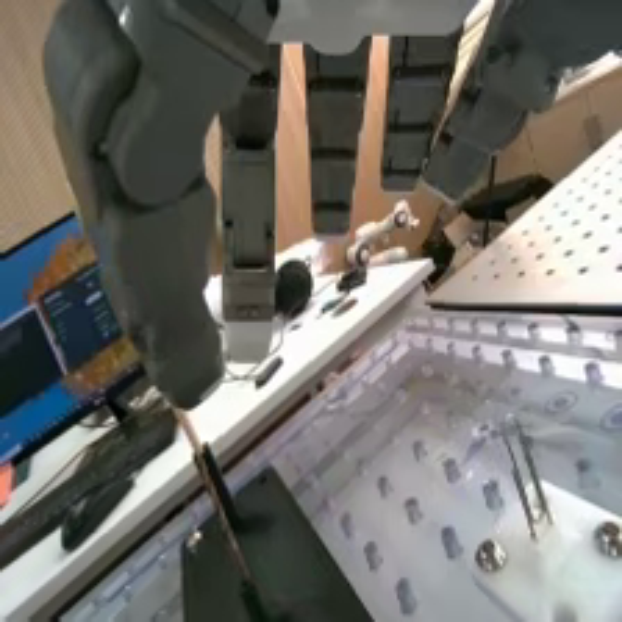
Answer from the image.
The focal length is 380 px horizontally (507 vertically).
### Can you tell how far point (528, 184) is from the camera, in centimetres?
200.6 centimetres

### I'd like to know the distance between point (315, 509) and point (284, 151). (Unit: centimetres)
246.9 centimetres

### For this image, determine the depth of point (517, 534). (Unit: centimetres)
12.8 centimetres

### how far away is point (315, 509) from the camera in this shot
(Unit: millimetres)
212 millimetres

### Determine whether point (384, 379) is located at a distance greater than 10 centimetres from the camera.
yes

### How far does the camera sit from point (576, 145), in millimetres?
2212 millimetres

